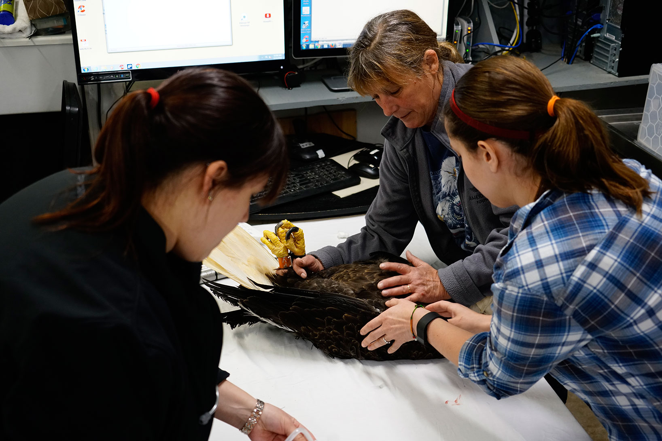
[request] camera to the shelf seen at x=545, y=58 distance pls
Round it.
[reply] 3.1 metres.
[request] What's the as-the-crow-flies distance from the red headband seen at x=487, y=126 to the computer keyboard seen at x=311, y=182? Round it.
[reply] 1.0 metres.
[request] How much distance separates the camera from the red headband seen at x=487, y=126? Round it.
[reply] 1.7 metres.
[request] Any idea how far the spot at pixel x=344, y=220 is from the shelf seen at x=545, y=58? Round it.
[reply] 1.1 metres.
